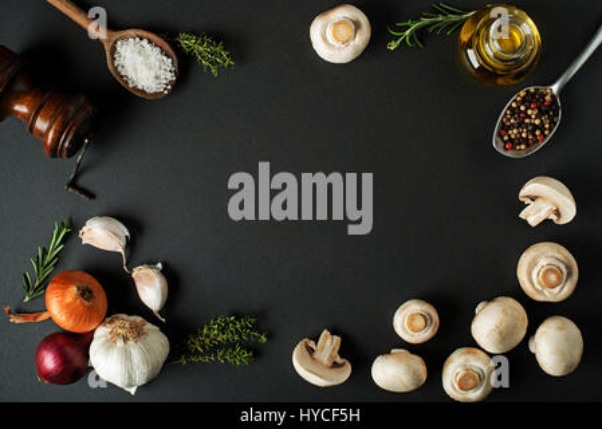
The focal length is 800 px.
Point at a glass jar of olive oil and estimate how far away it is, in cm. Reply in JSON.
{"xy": [499, 44], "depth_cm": 54.5}
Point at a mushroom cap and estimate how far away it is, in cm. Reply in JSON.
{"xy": [547, 272], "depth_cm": 55.0}
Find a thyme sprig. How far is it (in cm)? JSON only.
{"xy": [223, 342], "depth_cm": 57.7}
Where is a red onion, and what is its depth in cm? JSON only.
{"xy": [63, 357], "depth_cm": 55.8}
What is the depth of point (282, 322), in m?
0.580
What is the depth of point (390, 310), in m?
0.579
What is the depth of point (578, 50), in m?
0.572
